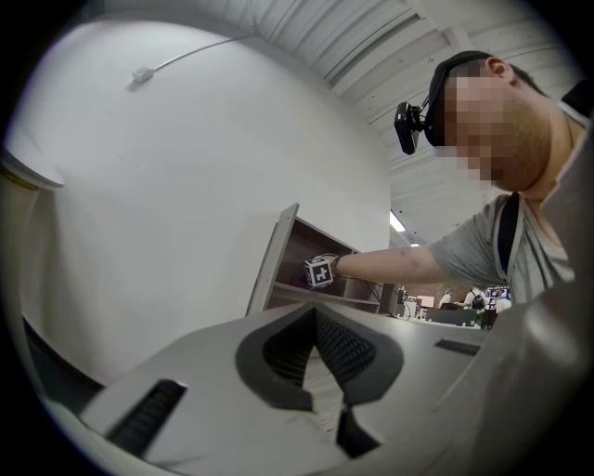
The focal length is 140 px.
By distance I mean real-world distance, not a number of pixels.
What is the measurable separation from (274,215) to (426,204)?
2.977 m

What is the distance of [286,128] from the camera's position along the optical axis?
2.027ft

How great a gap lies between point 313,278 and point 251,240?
9.92 inches

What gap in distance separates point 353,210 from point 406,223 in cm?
308.4

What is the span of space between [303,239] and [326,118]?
0.908m

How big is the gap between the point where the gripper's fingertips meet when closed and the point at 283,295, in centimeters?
40.7

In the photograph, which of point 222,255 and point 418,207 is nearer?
point 222,255

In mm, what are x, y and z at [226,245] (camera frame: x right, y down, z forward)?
(-244, 32, 430)

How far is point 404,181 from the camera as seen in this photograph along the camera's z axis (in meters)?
1.890

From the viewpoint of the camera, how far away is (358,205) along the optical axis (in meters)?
0.865

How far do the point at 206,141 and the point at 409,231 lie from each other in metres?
4.255

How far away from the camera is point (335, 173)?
774 mm

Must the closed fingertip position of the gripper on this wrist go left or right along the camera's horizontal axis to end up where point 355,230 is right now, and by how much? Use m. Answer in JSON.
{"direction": "right", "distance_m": 0.317}

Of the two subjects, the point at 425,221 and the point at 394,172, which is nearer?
the point at 394,172

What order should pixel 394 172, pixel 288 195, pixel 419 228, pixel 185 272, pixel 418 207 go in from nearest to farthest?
pixel 185 272 < pixel 288 195 < pixel 394 172 < pixel 418 207 < pixel 419 228

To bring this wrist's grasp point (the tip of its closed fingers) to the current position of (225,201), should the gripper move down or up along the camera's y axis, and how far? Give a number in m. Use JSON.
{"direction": "up", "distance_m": 0.173}

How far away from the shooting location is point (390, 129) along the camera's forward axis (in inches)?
48.78

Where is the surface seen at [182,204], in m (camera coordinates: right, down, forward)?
(-0.376, -0.099, 0.362)

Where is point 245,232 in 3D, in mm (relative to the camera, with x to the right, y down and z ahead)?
(-193, -12, 469)

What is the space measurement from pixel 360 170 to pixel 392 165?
128.9cm

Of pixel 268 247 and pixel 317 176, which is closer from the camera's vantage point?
pixel 268 247

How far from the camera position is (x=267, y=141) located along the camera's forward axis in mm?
552

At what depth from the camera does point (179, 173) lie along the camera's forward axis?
14.08 inches

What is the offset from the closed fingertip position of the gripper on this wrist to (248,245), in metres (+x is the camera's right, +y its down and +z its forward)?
(-0.192, -0.020, 0.360)

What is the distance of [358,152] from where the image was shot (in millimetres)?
982

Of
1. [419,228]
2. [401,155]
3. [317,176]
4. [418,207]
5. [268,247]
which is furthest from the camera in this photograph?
[419,228]

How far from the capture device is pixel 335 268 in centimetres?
45.4
